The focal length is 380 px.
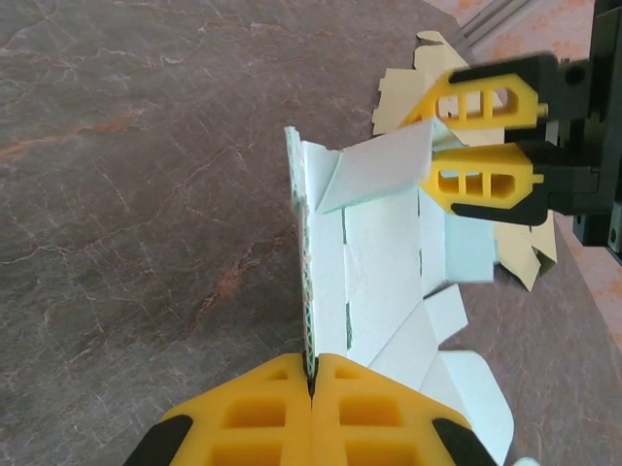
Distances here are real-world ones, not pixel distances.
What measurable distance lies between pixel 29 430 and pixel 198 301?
3.13 inches

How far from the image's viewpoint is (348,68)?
361mm

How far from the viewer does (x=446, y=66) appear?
46.2cm

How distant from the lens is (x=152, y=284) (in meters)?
0.18

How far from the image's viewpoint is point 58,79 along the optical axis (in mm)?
186

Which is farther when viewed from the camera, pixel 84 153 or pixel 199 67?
pixel 199 67

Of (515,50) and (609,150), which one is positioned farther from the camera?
(515,50)

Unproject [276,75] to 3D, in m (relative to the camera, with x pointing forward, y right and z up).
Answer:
(0.291, -0.023, 0.121)

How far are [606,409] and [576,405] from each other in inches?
3.13

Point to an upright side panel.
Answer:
[309,244]

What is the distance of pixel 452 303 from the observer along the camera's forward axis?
0.30 metres

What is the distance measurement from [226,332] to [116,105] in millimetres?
132

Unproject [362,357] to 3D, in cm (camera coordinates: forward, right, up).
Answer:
(16.6, 2.5, -5.4)

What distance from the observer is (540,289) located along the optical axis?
44.5 cm

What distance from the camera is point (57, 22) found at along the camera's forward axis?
19.7 centimetres

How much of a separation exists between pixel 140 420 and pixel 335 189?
12.3 centimetres

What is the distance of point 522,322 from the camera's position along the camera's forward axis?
1.273 ft

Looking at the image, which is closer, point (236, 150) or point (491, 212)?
point (491, 212)
